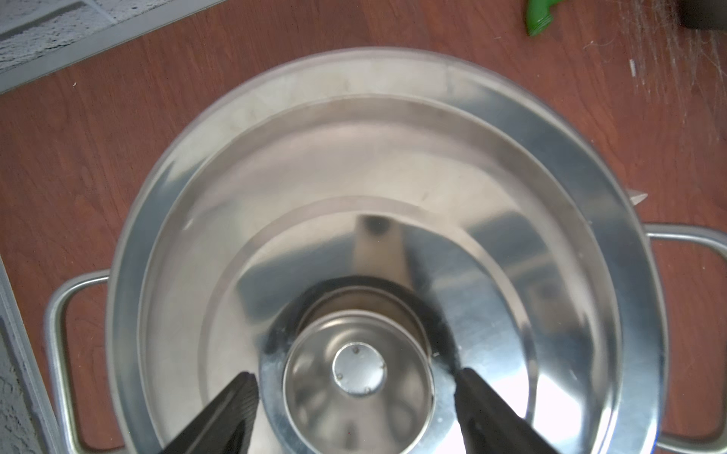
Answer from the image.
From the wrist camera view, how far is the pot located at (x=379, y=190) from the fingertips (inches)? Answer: 3 in
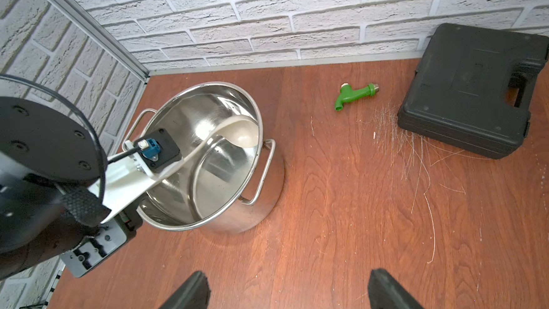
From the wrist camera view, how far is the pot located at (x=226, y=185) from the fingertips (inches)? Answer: 18 in
